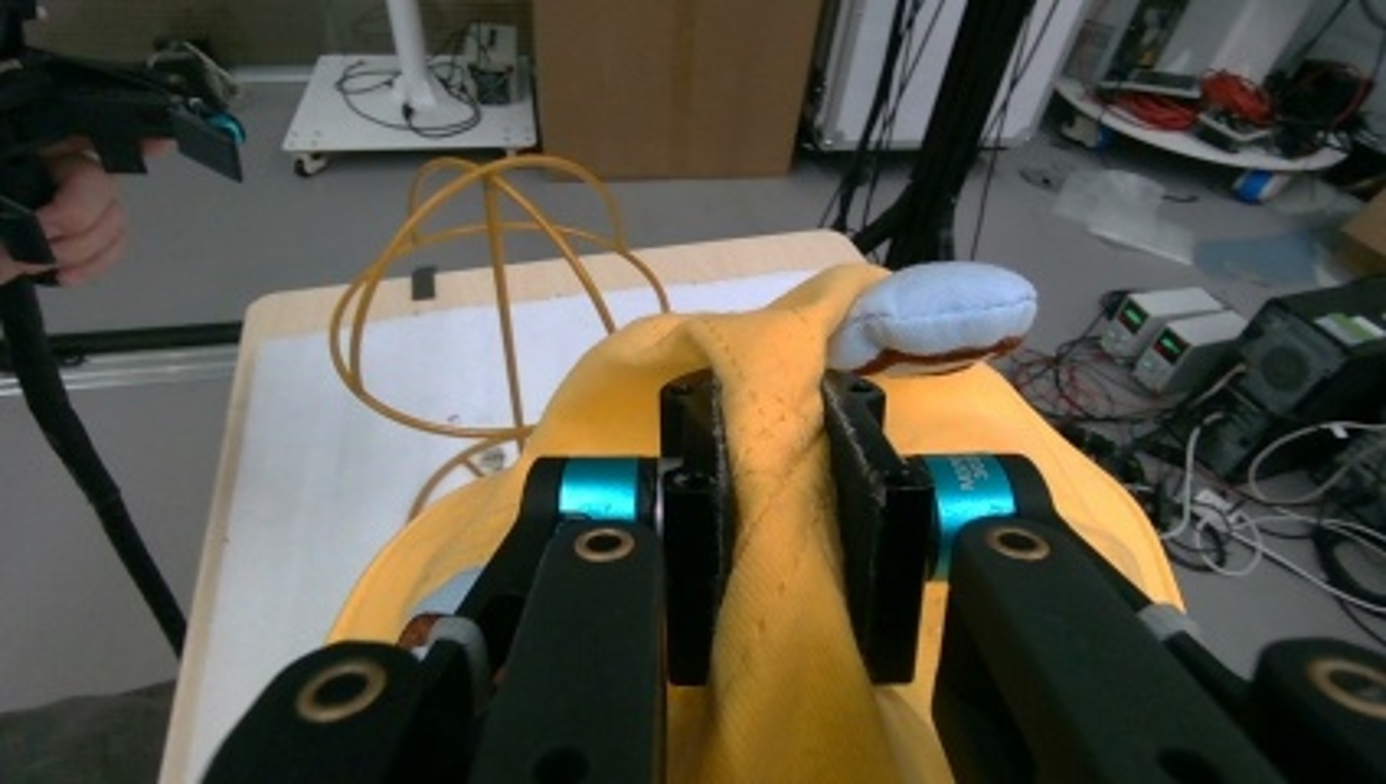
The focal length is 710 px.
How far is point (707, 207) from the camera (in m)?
1.998
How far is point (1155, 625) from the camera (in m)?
0.064
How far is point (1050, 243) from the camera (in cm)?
206.4
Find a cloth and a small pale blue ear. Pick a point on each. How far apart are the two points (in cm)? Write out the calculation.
Cloth: pixel (792, 720), depth ≈ 7.4 cm
Small pale blue ear: pixel (946, 315), depth ≈ 12.0 cm
Difference in the image plane ≈ 5.7 cm
Depth difference = 12.0 − 7.4 = 4.6 cm
Total distance = √(difference in the image plane² + depth difference²) = √(5.7² + 4.6²) = 7.3 cm
